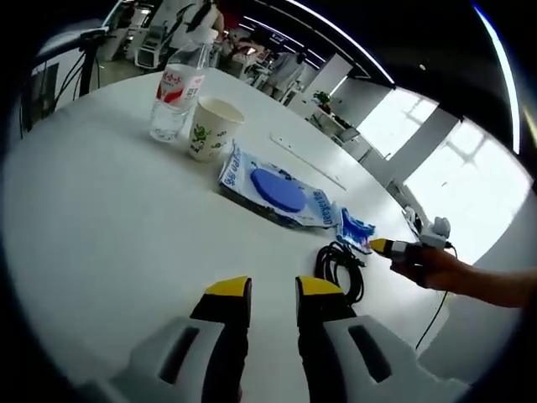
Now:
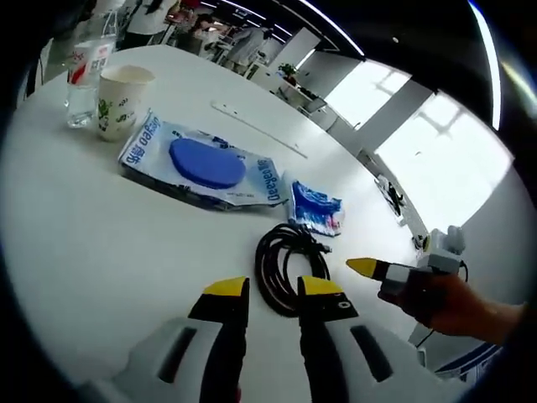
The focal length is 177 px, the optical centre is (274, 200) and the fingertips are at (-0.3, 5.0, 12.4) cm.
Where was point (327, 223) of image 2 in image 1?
[363, 244]
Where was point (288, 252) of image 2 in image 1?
[335, 264]
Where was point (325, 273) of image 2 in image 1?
[361, 286]
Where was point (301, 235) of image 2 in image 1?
[345, 251]
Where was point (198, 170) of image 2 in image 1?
[275, 196]
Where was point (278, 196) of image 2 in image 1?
[331, 221]
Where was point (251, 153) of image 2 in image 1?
[307, 185]
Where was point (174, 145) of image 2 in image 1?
[256, 174]
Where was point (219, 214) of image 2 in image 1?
[290, 231]
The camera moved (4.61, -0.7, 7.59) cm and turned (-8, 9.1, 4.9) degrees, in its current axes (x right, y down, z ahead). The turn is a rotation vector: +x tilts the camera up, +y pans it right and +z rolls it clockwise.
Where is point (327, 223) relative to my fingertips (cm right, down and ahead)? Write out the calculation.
In image 1: (363, 244)
Lens distortion: too large to triangulate
Depth ≈ 31.3 cm
Right of the camera ≈ 9.8 cm
Down from the camera ≈ 4.4 cm
Offset = (right, down, depth) - fingertips = (9.8, 4.4, 31.3) - (-0.3, 5.0, 12.4) = (10.1, -0.6, 18.9) cm
Between the fingers? no
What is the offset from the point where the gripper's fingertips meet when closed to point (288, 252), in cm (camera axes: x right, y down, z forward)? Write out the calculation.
In image 1: (335, 264)
Lens distortion: too large to triangulate
Depth ≈ 20.4 cm
Right of the camera ≈ 1.7 cm
Down from the camera ≈ 6.2 cm
Offset = (right, down, depth) - fingertips = (1.7, 6.2, 20.4) - (-0.3, 5.0, 12.4) = (2.0, 1.2, 8.0) cm
Between the fingers? no
